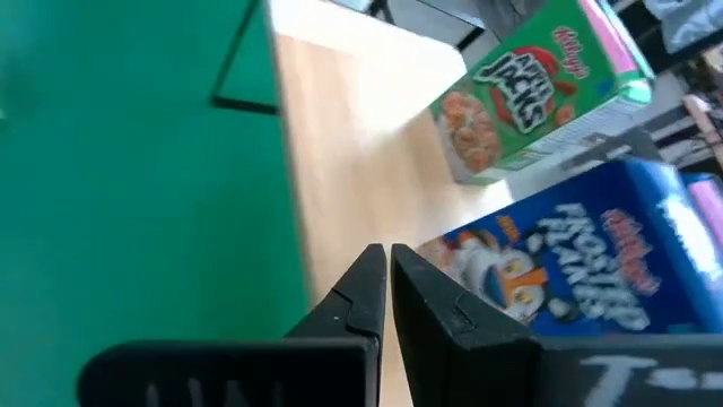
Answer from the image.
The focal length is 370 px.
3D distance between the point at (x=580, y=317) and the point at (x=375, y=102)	0.181 m.
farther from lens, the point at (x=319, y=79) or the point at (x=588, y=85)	The point at (x=319, y=79).
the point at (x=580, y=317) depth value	0.151 m.
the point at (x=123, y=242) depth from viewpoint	0.272 m.
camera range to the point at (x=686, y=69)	3.421 m.
